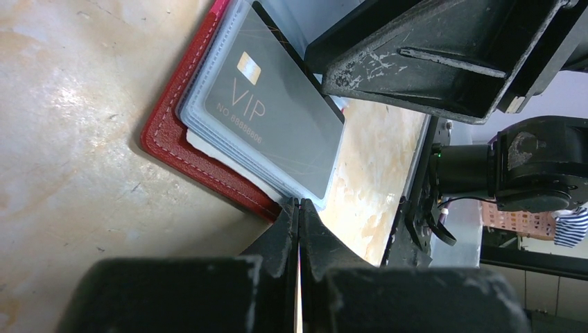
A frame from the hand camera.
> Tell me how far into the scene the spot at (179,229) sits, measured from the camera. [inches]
4.2 inches
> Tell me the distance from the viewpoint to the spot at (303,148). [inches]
5.8 inches
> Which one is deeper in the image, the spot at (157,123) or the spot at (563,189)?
The spot at (563,189)
